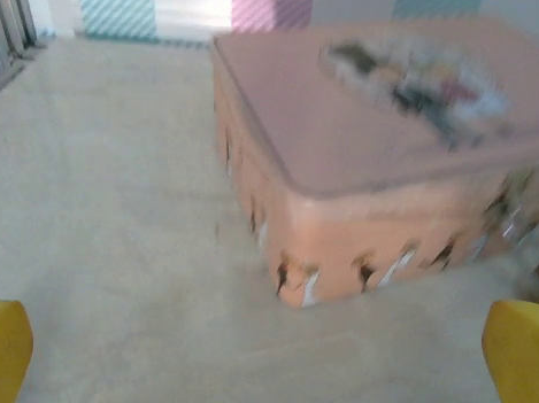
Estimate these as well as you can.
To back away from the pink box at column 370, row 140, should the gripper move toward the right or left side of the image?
left
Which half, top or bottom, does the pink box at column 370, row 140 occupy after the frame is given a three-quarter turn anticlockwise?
bottom
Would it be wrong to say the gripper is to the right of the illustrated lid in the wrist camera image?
yes
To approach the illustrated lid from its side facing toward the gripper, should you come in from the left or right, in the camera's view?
left
